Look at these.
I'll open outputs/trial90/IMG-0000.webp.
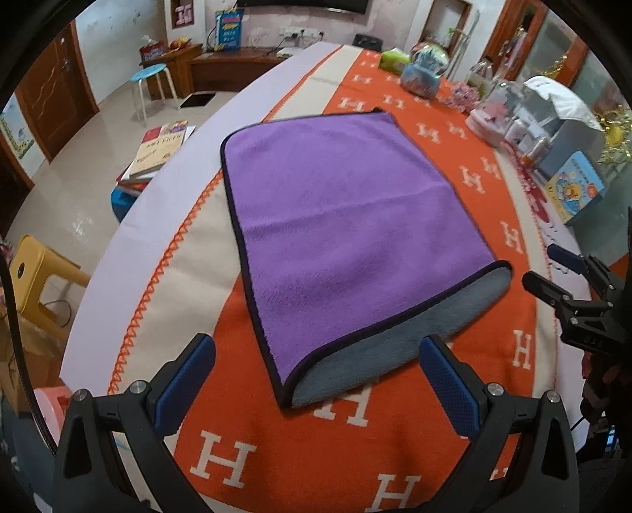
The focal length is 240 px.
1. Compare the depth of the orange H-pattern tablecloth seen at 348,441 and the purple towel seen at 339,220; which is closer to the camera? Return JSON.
{"result": "orange H-pattern tablecloth"}
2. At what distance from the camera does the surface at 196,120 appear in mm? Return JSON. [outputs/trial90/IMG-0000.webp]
{"result_mm": 1450}
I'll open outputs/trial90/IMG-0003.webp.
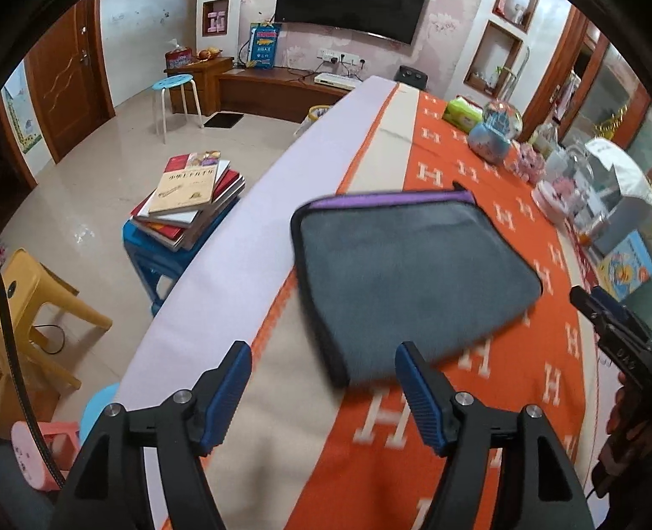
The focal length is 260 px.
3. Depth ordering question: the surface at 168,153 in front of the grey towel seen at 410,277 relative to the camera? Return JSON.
{"result": false}
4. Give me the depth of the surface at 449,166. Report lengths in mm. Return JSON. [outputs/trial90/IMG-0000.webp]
{"result_mm": 326}
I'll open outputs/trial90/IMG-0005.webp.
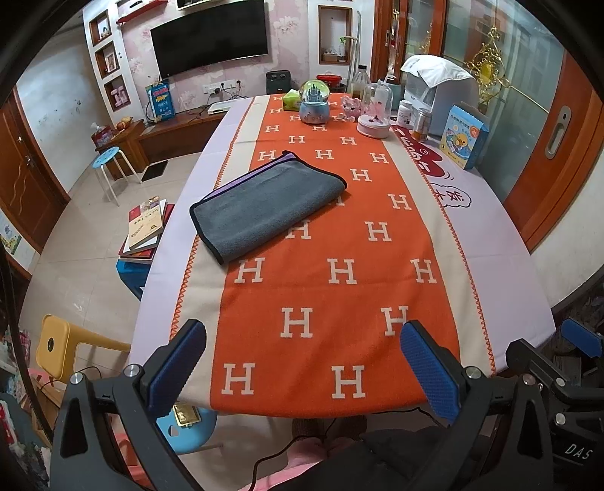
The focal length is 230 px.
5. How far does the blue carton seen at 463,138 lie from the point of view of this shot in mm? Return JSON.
{"result_mm": 505}
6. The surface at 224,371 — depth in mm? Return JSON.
{"result_mm": 285}
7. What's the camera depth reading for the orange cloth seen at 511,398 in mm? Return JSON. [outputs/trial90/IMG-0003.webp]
{"result_mm": 192}
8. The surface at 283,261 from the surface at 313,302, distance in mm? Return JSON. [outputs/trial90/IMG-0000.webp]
{"result_mm": 45}
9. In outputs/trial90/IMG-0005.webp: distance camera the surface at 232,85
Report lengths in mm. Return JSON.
{"result_mm": 1767}
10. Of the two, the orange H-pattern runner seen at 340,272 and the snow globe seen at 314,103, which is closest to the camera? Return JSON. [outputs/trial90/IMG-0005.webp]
{"result": "orange H-pattern runner"}
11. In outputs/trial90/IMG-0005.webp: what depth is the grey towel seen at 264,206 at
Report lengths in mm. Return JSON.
{"result_mm": 447}
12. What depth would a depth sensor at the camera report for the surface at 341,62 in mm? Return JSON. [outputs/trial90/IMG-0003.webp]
{"result_mm": 1638}
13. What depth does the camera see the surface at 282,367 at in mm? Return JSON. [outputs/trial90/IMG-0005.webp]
{"result_mm": 290}
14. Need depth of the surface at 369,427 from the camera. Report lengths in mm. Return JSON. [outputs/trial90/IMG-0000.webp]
{"result_mm": 164}
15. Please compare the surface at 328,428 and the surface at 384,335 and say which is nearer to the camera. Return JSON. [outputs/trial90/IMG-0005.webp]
{"result": "surface at 384,335"}
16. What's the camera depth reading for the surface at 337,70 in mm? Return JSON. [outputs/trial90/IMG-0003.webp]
{"result_mm": 1703}
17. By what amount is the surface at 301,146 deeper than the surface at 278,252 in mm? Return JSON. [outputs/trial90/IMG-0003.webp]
{"result_mm": 110}
